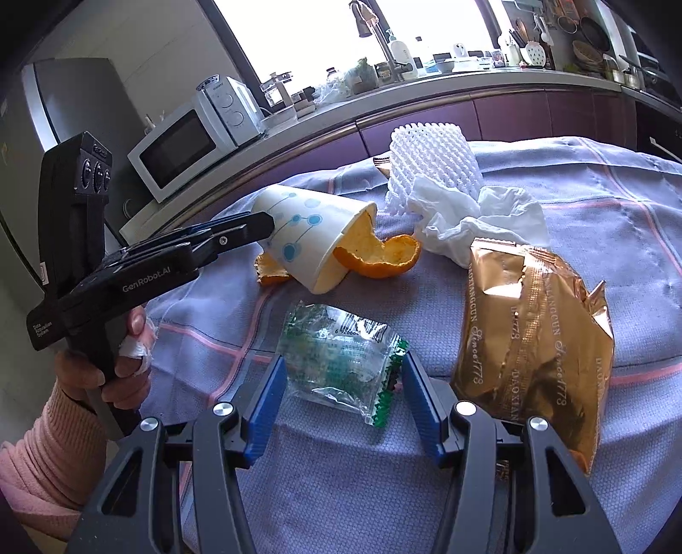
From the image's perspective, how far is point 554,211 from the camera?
147mm

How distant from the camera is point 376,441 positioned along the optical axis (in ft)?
0.336

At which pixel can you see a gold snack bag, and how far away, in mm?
(533, 333), 80 mm

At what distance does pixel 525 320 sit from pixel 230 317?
8.18 inches

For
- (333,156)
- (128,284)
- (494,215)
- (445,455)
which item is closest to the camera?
(445,455)

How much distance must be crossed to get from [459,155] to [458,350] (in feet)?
0.527

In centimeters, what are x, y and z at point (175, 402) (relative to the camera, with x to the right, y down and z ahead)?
(-13.1, 8.4, 16.1)

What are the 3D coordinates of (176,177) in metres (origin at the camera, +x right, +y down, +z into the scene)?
(-0.563, -0.396, 0.687)

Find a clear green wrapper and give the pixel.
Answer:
[337, 354]

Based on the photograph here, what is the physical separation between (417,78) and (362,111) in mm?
622

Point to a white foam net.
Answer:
(431, 166)

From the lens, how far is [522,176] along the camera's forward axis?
0.188m

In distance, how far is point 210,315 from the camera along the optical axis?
219 millimetres

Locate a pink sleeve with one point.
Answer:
[47, 460]

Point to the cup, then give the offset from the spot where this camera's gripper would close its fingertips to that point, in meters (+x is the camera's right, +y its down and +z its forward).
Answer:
(307, 239), offset (-0.023, -0.071, 0.031)

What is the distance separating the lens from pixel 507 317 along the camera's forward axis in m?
0.092

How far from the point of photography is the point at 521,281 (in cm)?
9.7

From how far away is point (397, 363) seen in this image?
0.115 m

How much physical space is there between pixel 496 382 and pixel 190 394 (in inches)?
7.58

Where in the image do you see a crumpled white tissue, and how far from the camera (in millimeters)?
[469, 217], 140 millimeters

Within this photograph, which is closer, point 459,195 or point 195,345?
point 459,195

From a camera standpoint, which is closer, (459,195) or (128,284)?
(128,284)

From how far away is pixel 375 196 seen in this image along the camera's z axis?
25.5 centimetres
